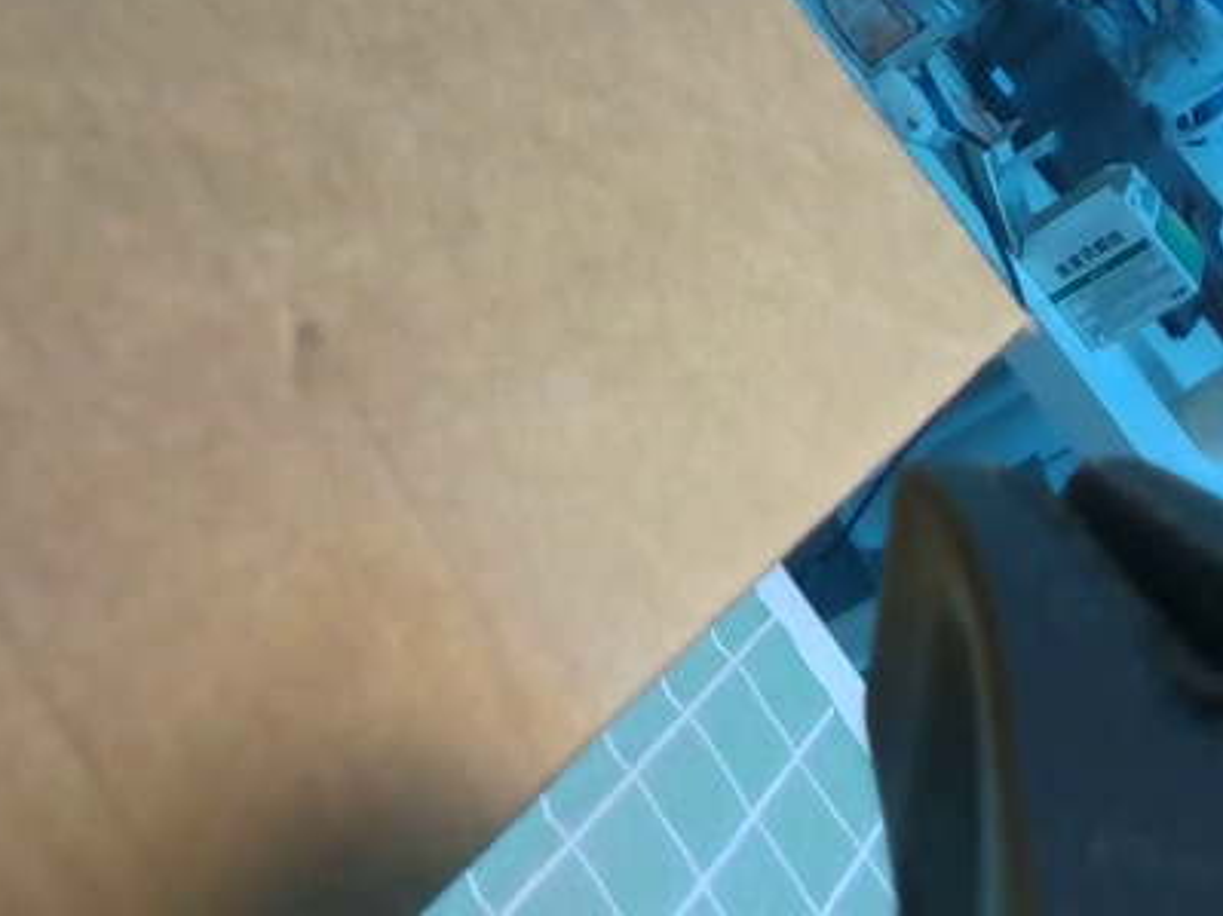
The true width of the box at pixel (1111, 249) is 92 millimetres.
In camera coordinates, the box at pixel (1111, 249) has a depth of 1122 millimetres.
